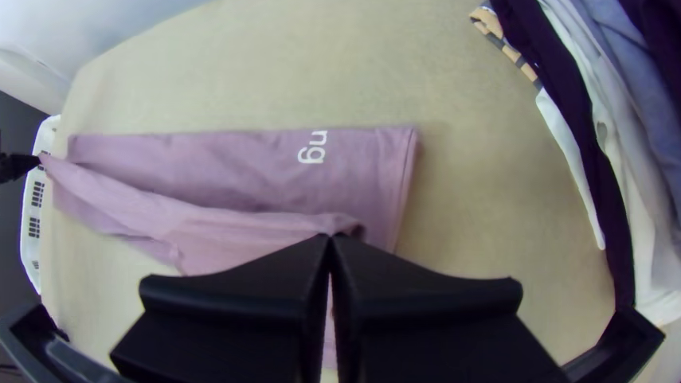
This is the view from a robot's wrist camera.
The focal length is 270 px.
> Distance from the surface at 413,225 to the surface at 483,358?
approx. 155 millimetres
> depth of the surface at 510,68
approx. 182 millimetres
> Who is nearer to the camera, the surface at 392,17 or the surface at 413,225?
the surface at 413,225
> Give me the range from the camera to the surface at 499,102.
approx. 181 millimetres
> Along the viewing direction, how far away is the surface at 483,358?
approx. 32 millimetres
